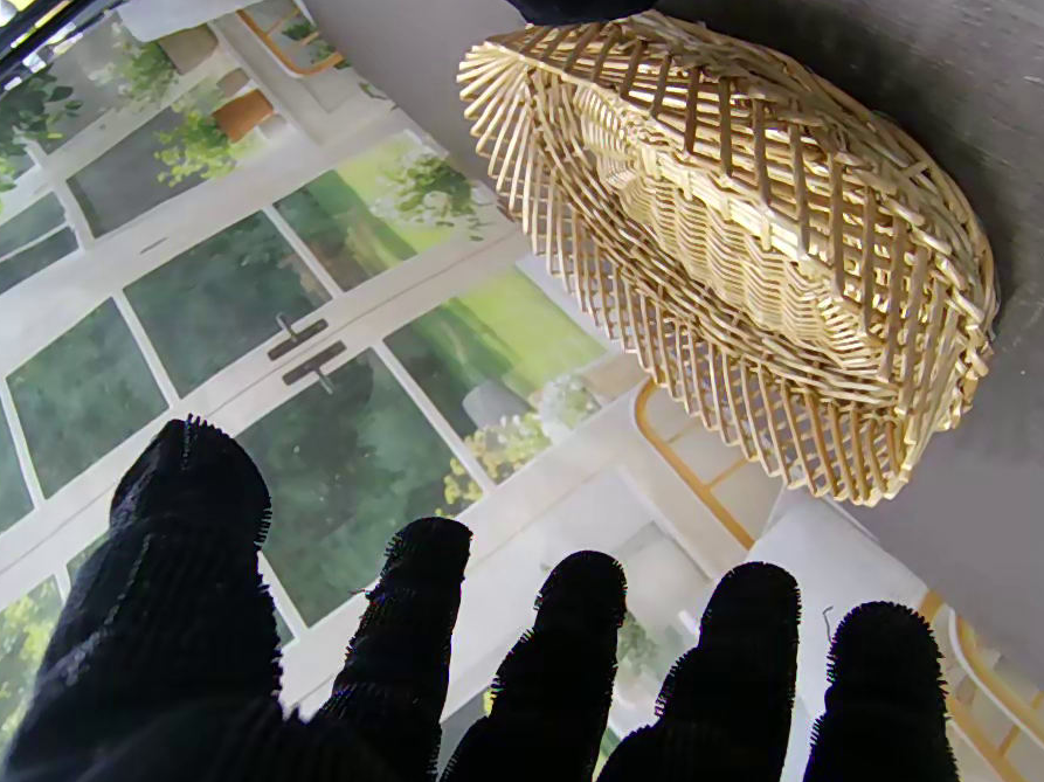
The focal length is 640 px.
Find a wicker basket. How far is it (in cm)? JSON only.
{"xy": [789, 286], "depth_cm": 32.6}
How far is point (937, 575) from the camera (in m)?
0.416
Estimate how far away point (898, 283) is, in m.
0.202
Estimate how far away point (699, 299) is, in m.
0.395
